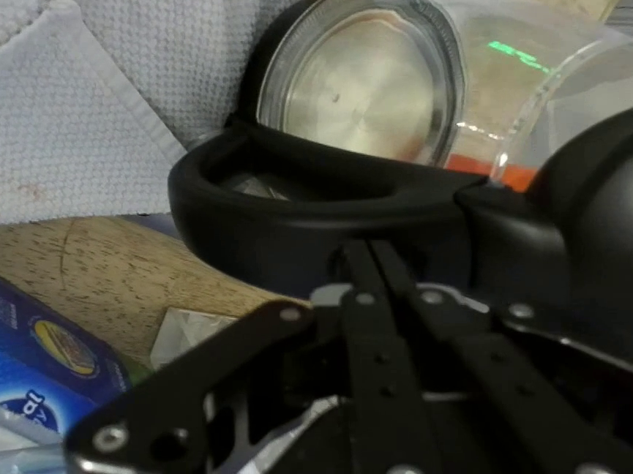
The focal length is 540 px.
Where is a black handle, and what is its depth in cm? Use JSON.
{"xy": [269, 238], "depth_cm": 18.1}
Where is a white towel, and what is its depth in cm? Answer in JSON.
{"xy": [87, 41], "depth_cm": 24.5}
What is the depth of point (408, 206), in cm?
17.6
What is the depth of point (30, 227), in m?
0.291
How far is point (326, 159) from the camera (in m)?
0.227
